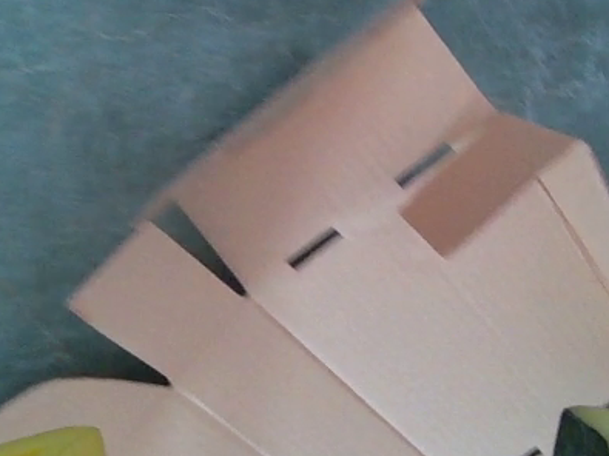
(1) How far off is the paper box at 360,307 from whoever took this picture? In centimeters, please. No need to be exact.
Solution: About 21 cm.
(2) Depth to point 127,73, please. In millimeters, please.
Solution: The camera is 206 mm from point 127,73.
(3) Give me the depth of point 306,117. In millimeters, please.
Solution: Close to 183 mm.
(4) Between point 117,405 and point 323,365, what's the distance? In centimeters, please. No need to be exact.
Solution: 7 cm or so.
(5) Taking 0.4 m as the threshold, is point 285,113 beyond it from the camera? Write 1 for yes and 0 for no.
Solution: 0
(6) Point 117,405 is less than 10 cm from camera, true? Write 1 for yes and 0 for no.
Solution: 0
